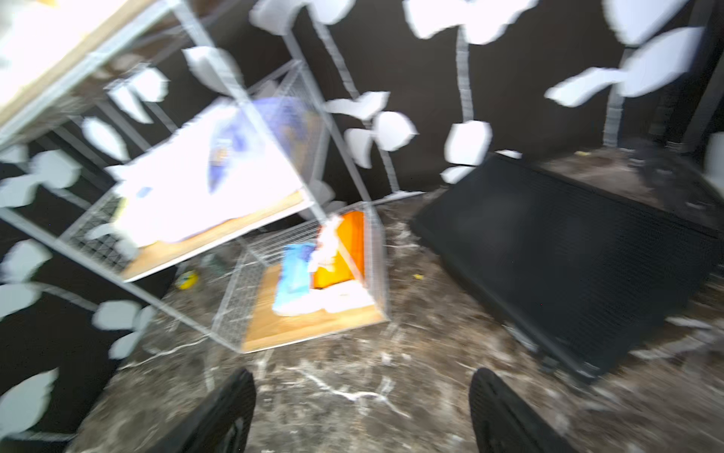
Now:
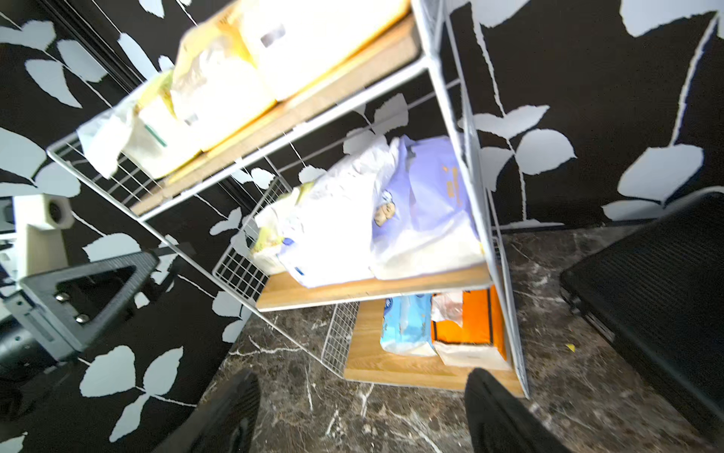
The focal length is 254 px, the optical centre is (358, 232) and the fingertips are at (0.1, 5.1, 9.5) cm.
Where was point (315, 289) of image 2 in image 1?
[181, 242]
